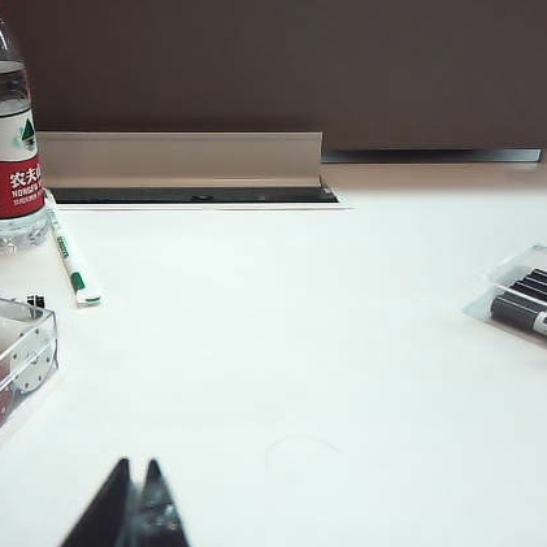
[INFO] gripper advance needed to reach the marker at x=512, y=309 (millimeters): 291
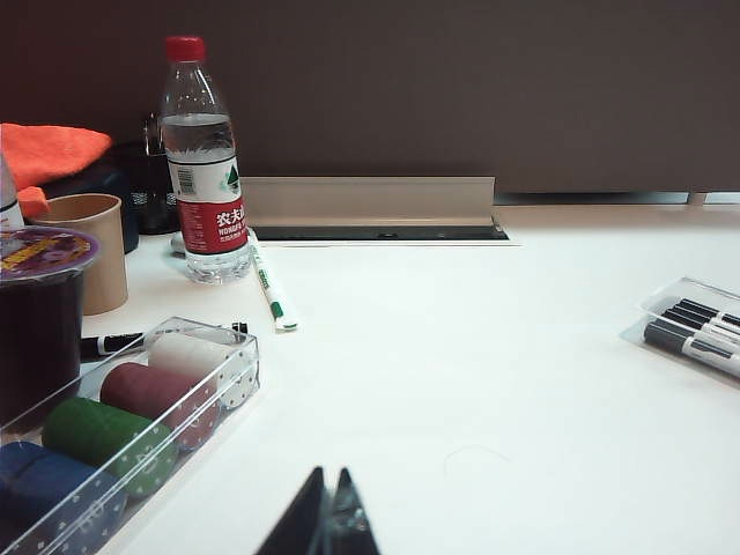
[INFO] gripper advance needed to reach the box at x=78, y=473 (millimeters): 116
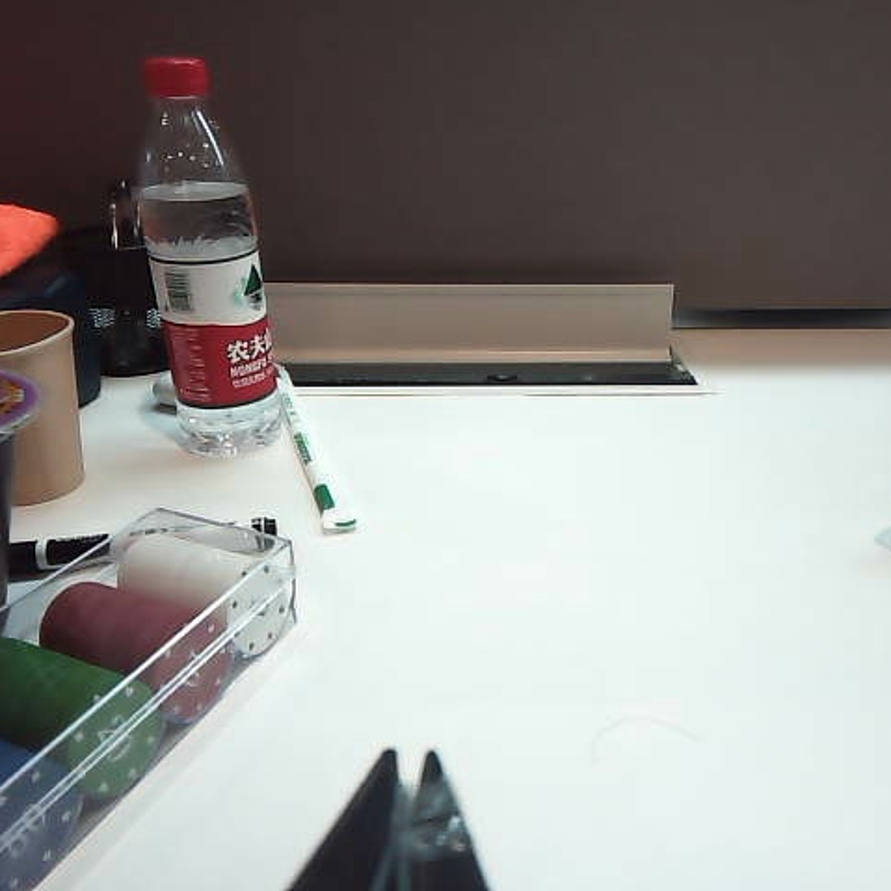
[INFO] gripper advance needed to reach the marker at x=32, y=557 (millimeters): 262
